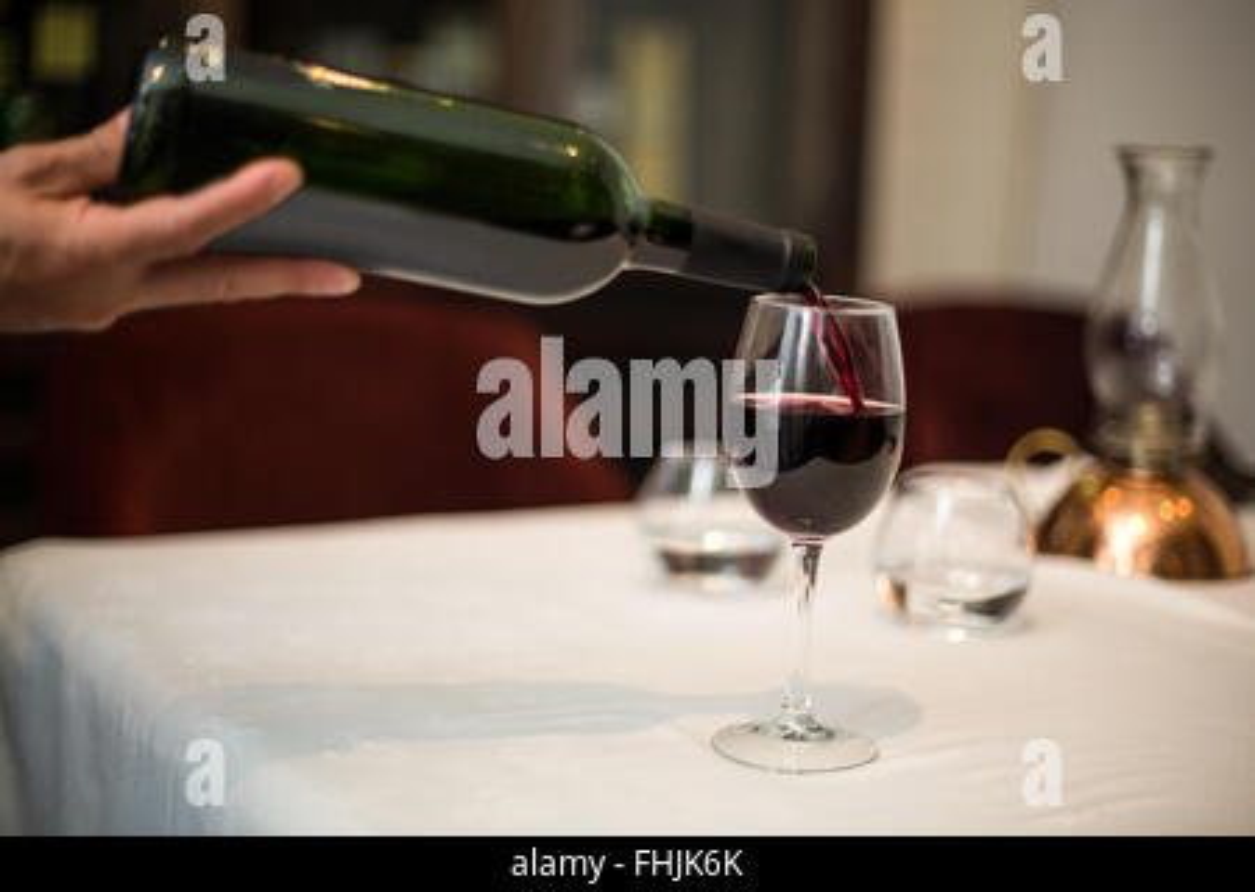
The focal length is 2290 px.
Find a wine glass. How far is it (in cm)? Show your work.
Pixel: (812, 478)
Edges: (796, 773), (824, 299)
Span in the image = sqrt((824 - 796)^2 + (773 - 299)^2) = 475 px
Physical span ≈ 20.7 cm
Depth = focal length * physical span / span in the image = 2290 * 20.7 / 475 = 99.8 cm
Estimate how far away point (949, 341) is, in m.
1.98
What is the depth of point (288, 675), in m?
1.06
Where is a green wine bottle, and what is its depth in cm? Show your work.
Pixel: (433, 182)
Edges: (132, 115), (812, 271)
Span in the image = sqrt((812 - 132)^2 + (271 - 115)^2) = 698 px
Physical span ≈ 29.9 cm
Depth = focal length * physical span / span in the image = 2290 * 29.9 / 698 = 98.1 cm
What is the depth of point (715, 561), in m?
1.23
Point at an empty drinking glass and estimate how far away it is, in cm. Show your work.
Pixel: (955, 550)
Edges: (946, 469), (960, 639)
Span in the image = sqrt((960 - 946)^2 + (639 - 469)^2) = 171 px
Physical span ≈ 8.7 cm
Depth = focal length * physical span / span in the image = 2290 * 8.7 / 171 = 116.5 cm
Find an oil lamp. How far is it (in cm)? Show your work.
Pixel: (1153, 391)
Edges: (1147, 570), (1164, 146)
Span in the image = sqrt((1164 - 1147)^2 + (570 - 146)^2) = 424 px
Physical span ≈ 24.1 cm
Depth = focal length * physical span / span in the image = 2290 * 24.1 / 424 = 130.2 cm
